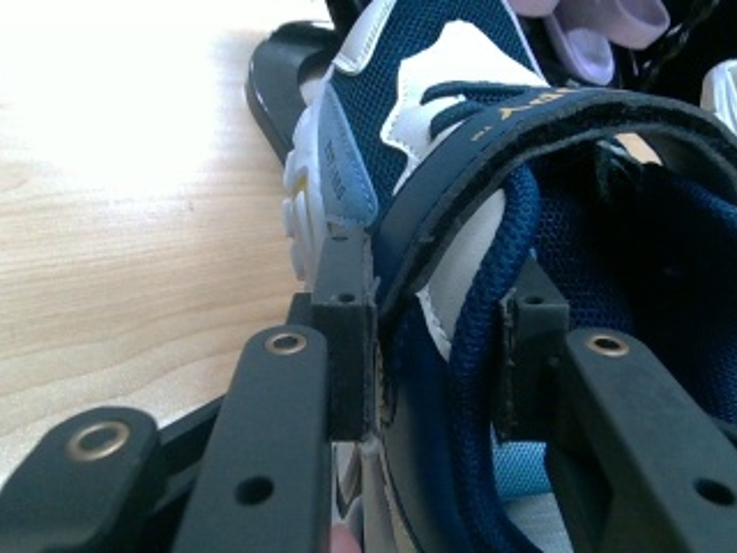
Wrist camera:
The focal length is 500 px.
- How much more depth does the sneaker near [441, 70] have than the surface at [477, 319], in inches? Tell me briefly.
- Depth difference is 2.7 in.
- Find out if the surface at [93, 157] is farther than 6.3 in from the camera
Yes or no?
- yes
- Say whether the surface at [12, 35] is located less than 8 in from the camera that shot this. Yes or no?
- no
